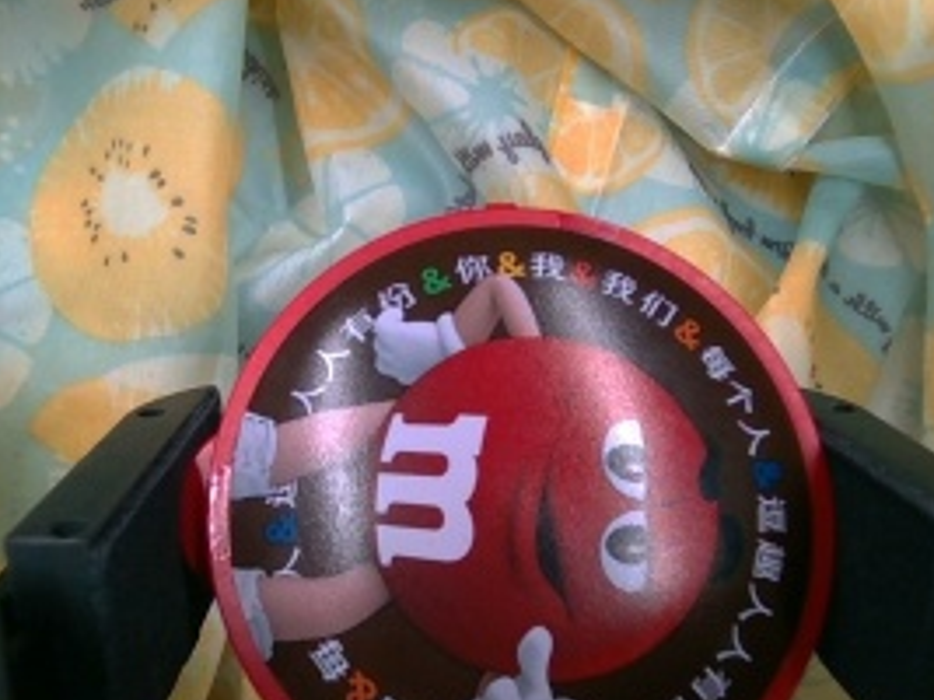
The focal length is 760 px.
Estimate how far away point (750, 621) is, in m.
0.076
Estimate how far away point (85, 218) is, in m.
0.135
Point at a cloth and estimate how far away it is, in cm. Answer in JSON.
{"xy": [33, 159], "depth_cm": 14.0}
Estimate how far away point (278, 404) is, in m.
0.078
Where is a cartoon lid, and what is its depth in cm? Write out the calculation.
Pixel: (522, 491)
Edge pixels: (215, 502), (827, 502)
Apparent span = 827 - 215 = 612 px
Actual span: about 6.3 cm
Depth = focal length * actual span / apparent span = 760 * 6.3 / 612 = 7.8 cm
